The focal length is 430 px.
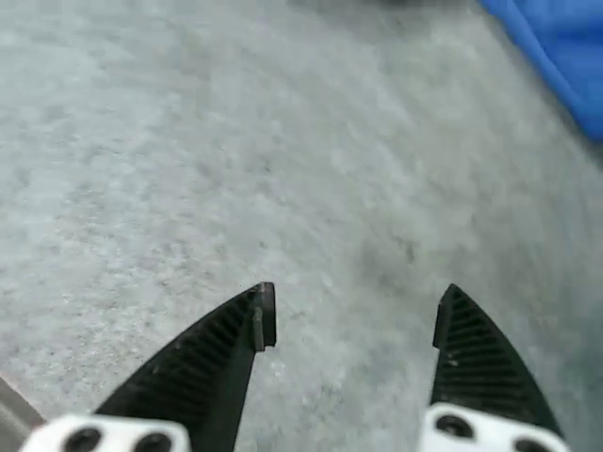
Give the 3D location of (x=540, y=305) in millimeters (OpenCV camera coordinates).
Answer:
(107, 36, 186)

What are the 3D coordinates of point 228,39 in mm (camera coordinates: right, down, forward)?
(-24, -71, 166)

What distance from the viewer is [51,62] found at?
17.1 centimetres

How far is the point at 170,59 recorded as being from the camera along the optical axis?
0.169m

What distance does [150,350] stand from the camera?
0.647 ft

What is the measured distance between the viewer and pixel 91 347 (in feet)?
0.647

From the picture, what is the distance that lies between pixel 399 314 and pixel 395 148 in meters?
0.072

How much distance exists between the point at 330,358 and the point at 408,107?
0.113 metres

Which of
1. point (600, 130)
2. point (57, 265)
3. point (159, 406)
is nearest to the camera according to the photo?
point (159, 406)

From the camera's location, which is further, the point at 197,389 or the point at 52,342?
the point at 52,342

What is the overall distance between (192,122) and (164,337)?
9.7 cm

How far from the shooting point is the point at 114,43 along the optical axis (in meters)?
0.168

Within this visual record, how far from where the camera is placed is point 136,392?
85mm

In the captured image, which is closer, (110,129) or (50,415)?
(110,129)

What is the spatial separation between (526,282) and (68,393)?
0.213 metres

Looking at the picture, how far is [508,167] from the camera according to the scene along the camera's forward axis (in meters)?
0.174

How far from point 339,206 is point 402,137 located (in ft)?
0.123

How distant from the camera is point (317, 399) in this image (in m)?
0.198

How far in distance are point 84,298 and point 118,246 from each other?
0.097ft

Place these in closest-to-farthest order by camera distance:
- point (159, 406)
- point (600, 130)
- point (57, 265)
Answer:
point (159, 406)
point (600, 130)
point (57, 265)

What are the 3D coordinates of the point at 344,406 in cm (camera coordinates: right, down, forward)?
(2.4, 8.5, 19.9)

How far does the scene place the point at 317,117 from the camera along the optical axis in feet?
0.565

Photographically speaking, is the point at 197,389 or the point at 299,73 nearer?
the point at 197,389
